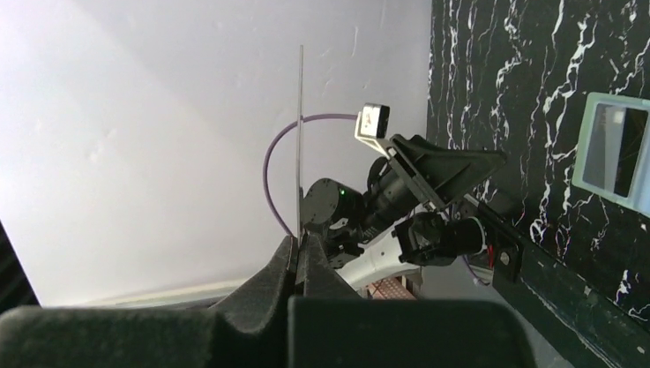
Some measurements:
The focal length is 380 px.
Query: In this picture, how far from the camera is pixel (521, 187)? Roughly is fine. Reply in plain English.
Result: It's 0.54 m away.
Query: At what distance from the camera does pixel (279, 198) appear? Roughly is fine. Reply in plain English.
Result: 0.87 m or so.
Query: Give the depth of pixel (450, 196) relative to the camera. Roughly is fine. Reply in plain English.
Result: I'd say 0.42 m.
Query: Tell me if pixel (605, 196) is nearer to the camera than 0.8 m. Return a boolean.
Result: true
